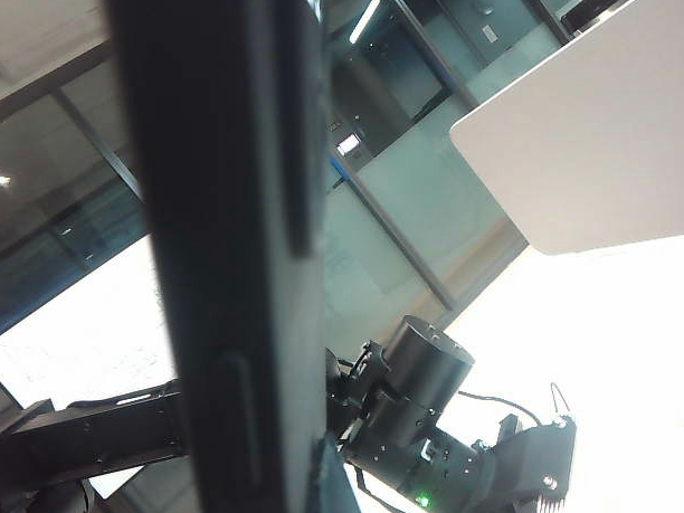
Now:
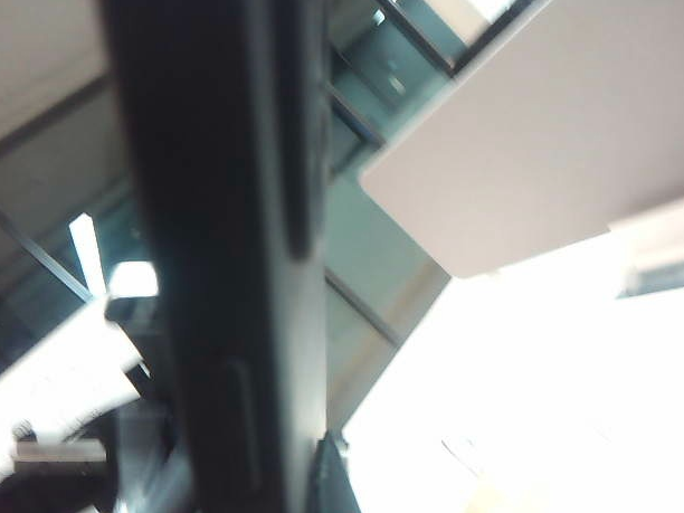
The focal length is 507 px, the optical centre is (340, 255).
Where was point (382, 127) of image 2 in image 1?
[469, 80]
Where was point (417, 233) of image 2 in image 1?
[503, 196]
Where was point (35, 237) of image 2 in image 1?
[115, 153]
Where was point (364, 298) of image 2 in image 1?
[423, 255]
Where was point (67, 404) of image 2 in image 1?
[133, 314]
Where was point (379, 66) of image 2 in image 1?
[472, 10]
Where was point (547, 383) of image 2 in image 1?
[632, 373]
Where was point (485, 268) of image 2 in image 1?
[572, 243]
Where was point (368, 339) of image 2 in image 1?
[421, 295]
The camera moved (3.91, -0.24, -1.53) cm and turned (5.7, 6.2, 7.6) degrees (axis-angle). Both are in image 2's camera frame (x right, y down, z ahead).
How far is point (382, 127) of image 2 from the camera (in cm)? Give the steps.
In image 1: (469, 80)
Lens distortion: small
Corrected for the turn = (469, 80) rotated by (-5.7, -6.2, -7.6) degrees = (389, 126)
Parallax in x = 389 - 382 = 7 px, too small to triangulate
Estimated depth: about 368.3 cm
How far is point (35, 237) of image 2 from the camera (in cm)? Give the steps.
In image 1: (115, 153)
Lens distortion: small
Corrected for the turn = (115, 153) rotated by (-5.7, -6.2, -7.6) degrees = (40, 236)
Parallax in x = 40 - 35 = 5 px, too small to triangulate
Estimated depth: about 288.3 cm
